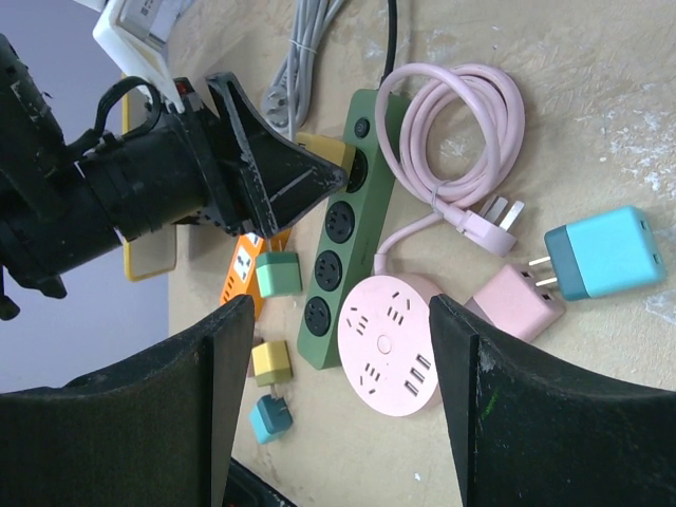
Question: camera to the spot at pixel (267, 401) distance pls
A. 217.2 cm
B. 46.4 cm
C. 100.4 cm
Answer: B. 46.4 cm

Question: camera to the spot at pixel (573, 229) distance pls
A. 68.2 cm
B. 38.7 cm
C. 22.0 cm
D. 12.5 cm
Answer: C. 22.0 cm

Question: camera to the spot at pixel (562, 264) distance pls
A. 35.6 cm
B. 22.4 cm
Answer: B. 22.4 cm

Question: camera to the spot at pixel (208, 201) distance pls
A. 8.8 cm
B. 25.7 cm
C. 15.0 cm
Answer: B. 25.7 cm

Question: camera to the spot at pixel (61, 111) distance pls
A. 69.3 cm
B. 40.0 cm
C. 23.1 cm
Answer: A. 69.3 cm

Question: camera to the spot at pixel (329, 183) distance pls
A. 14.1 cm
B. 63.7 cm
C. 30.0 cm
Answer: C. 30.0 cm

